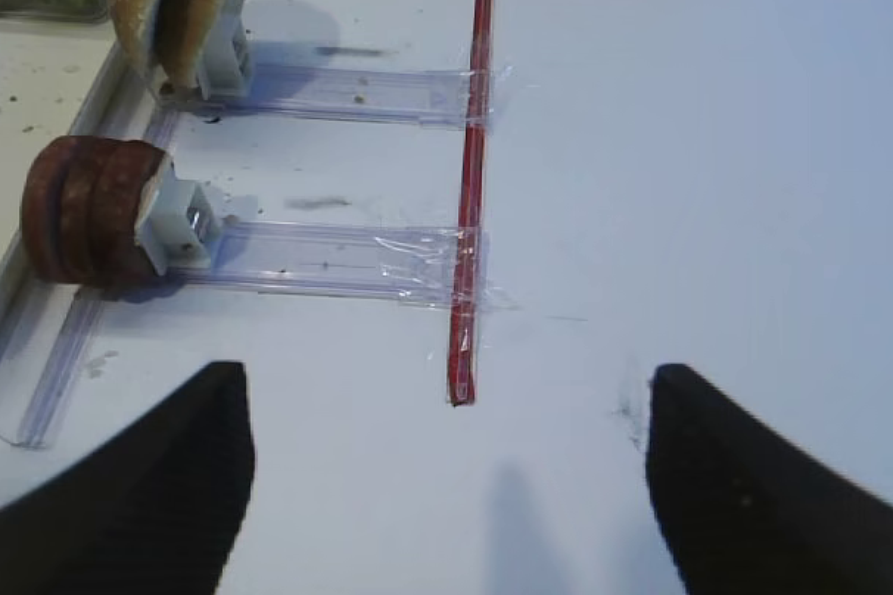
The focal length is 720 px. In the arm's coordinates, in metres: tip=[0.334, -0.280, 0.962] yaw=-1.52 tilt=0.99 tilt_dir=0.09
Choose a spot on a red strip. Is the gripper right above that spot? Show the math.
Red strip: at (481, 50)
Going straight down, the gripper lands at: (477, 582)
Error right in the picture ≈ 0.009 m
Error up in the picture ≈ 0.281 m
Picture right, in the arm's axes = (cos(yaw), sin(yaw)) = (cos(-1.52), sin(-1.52)) = (0.051, -0.999)
Picture up, in the arm's axes = (-sin(yaw), cos(yaw)) = (0.999, 0.051)
Move = error right × picture right + error up × picture up = 0.009 × (0.051, -0.999) + 0.281 × (0.999, 0.051) = (0.281, 0.005) m
Target = tip + move = (0.334, -0.280) + (0.281, 0.005) = (0.615, -0.275) m
Distance to move = √(0.281² + 0.005²) = 0.281 m
Lined up (within 0.02 m)? 0.281 ≥ 0.02, so no
